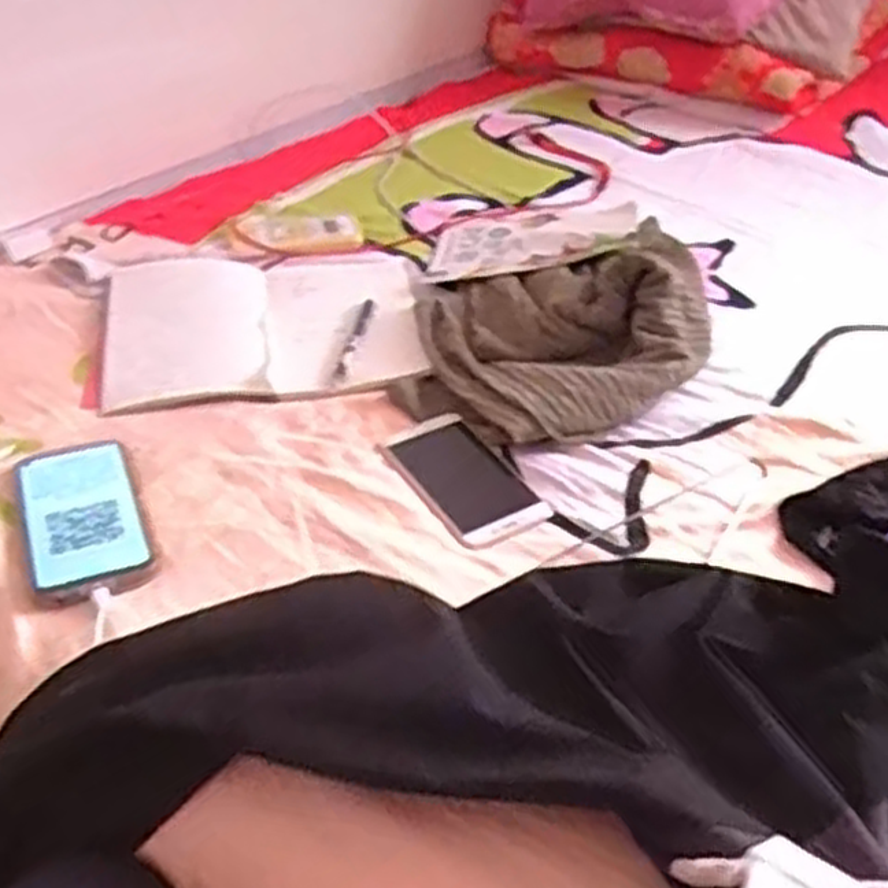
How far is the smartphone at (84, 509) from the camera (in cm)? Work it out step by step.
Opposite edges: (52, 451), (92, 586)
Real size across the line of sight ≈ 9.9 cm
Size in pixels = √((92 − 52)² + (586 − 451)²) = 141 px
Focal length ≈ 1030 px
Depth = focal length × real size / size in pixels = 1030 × 9.9 / 141 = 72.3 cm
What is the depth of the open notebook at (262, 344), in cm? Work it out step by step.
Opposite edges: (103, 340), (414, 313)
Real size across the line of sight ≈ 28.7 cm
Size in pixels = √((414 − 103)² + (340 − 313)²) = 312 px
Depth = focal length × real size / size in pixels = 1030 × 28.7 / 312 = 94.7 cm
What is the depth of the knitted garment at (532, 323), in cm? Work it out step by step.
Opposite edges: (387, 391), (706, 300)
Real size across the line of sight ≈ 29.4 cm
Size in pixels = √((706 − 387)² + (391 − 300)²) = 332 px
Depth = focal length × real size / size in pixels = 1030 × 29.4 / 332 = 91.2 cm
